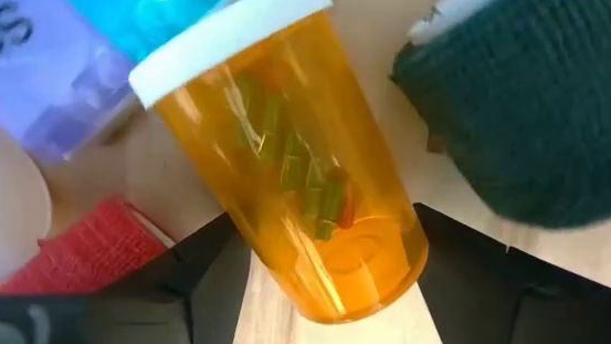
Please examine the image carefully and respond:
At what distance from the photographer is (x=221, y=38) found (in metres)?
0.067

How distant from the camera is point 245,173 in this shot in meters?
0.079

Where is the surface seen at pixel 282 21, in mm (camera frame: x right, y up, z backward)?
(-4, 29, -68)

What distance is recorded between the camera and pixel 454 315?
0.081 metres

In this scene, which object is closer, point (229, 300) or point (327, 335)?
point (229, 300)

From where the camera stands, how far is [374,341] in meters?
0.127

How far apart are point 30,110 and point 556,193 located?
0.404ft

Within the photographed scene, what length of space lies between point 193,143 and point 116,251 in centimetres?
3.9

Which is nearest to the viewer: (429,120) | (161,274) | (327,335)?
(161,274)

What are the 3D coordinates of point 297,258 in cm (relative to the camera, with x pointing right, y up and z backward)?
(-0.2, -2.0, -8.4)

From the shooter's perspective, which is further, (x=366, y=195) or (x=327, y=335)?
(x=327, y=335)

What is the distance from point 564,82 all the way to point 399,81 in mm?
32

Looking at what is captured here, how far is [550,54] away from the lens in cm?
6.6

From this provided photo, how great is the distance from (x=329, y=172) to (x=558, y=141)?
0.154 feet

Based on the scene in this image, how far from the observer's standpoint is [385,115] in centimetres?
10.7

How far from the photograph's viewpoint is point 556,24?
65mm

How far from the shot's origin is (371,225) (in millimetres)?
83

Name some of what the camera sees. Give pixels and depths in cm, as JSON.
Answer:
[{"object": "translucent orange pill vial", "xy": [287, 163], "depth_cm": 7.7}, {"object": "red roll", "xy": [83, 253], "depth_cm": 9.1}]
